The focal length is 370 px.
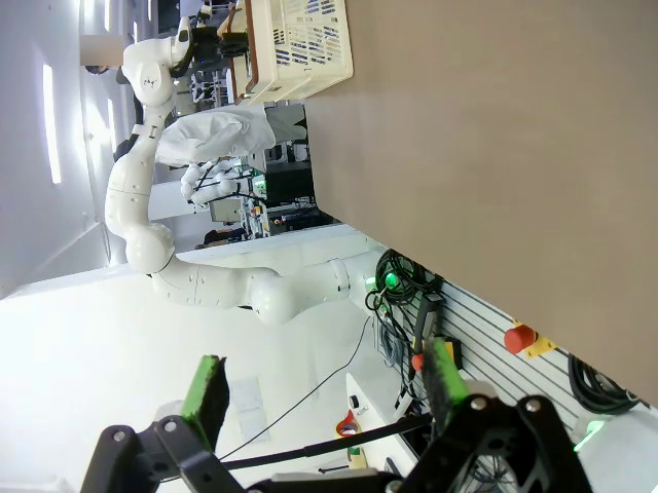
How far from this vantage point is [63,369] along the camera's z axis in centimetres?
163.6

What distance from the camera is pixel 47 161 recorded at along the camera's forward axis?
7.975ft

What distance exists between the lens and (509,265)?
40.7 cm

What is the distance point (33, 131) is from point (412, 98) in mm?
3120

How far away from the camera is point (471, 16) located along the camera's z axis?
1.167ft

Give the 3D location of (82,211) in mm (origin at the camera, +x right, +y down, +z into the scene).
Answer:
(-2427, -427, 3082)

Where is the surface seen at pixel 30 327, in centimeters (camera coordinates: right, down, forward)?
(-162.6, 39.8, 152.4)

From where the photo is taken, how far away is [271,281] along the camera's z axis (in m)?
0.92

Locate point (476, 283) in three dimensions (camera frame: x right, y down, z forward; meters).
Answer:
(0.201, 0.040, 0.474)

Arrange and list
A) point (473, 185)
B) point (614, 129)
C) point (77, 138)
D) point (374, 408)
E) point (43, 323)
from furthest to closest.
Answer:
point (77, 138), point (43, 323), point (374, 408), point (473, 185), point (614, 129)

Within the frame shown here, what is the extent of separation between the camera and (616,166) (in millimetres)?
244

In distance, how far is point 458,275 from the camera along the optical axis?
0.51 m

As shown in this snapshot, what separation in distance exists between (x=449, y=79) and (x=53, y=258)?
3113 mm

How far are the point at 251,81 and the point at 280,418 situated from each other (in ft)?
6.78

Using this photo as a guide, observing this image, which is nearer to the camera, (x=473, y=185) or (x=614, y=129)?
(x=614, y=129)

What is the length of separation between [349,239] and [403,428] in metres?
1.46

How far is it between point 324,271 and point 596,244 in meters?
0.74

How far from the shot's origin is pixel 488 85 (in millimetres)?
370

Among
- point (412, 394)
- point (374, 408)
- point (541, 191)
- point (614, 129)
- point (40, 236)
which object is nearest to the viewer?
point (614, 129)

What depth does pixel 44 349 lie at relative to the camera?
1.58m

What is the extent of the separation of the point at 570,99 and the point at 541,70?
4.5cm

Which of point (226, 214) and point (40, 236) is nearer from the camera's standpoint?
point (40, 236)

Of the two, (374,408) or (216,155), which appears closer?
(374,408)
